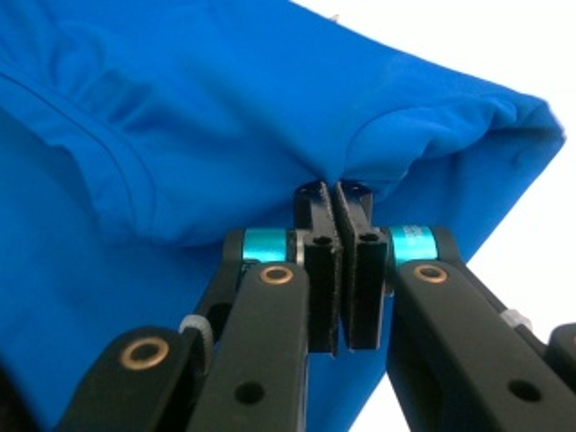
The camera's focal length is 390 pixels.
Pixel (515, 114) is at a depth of 17.1 cm.
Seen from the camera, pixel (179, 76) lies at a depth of 17.8 cm.
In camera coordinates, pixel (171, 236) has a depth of 14.9 cm.
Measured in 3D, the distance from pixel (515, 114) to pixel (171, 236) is 15.6 cm.
